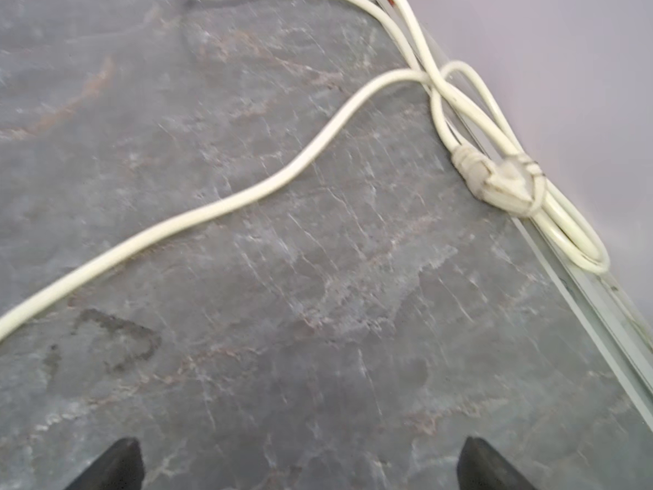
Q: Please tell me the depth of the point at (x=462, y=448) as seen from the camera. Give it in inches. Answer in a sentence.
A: Along the camera's viewing axis, the point at (x=462, y=448) is 6.6 in out.
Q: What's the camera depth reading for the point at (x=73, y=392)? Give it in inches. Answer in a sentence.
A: Seen from the camera, the point at (x=73, y=392) lies at a depth of 6.0 in.
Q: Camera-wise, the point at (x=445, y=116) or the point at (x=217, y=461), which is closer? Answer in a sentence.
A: Of the point at (x=445, y=116) and the point at (x=217, y=461), the one in front from the camera's view is the point at (x=217, y=461).
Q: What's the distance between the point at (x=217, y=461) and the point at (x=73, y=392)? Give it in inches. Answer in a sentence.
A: The straight-line distance between the point at (x=217, y=461) and the point at (x=73, y=392) is 2.7 in.
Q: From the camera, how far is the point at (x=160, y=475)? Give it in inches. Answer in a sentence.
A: From the lens, the point at (x=160, y=475) is about 5.7 in away.
